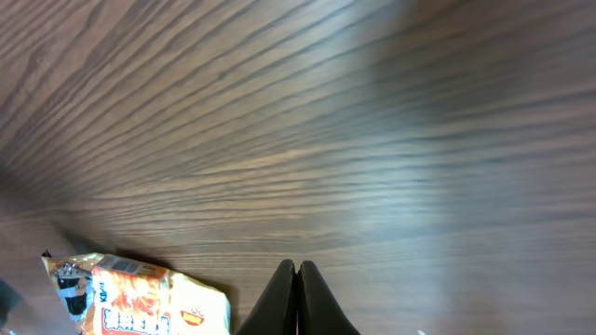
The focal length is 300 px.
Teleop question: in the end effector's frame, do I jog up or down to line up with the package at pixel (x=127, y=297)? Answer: down
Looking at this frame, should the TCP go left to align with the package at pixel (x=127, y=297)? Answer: yes
